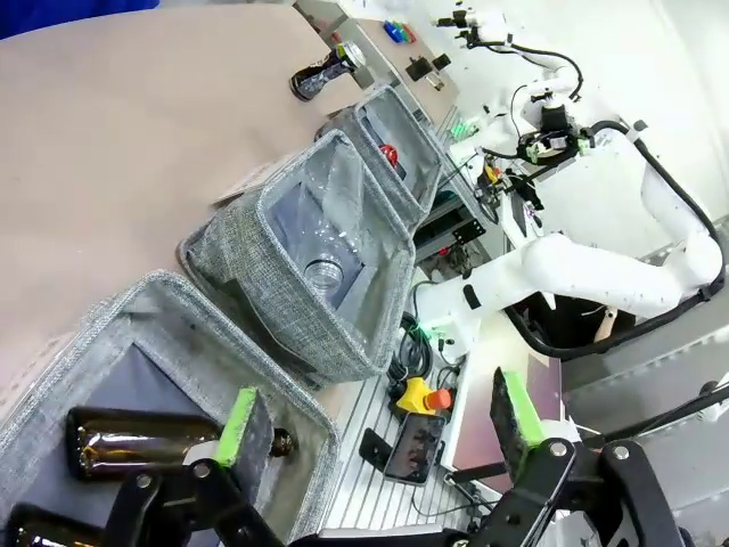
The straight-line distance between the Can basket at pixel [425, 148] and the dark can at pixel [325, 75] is 0.318 m.
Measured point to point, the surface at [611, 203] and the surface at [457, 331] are 2.831 m apart.
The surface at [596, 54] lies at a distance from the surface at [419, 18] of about 1.381 m.
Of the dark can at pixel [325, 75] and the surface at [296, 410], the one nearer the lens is the surface at [296, 410].
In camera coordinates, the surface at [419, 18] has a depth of 2.664 m.
